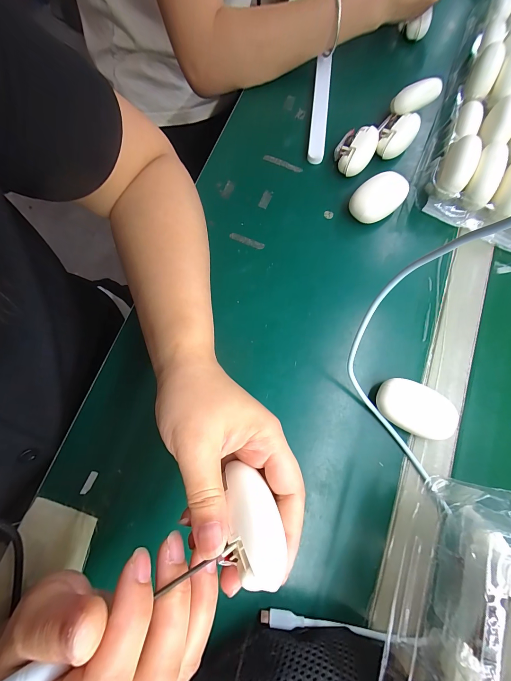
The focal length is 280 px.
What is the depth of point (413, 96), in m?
0.326
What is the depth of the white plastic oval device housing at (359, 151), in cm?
33.0
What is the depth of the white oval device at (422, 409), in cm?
26.0
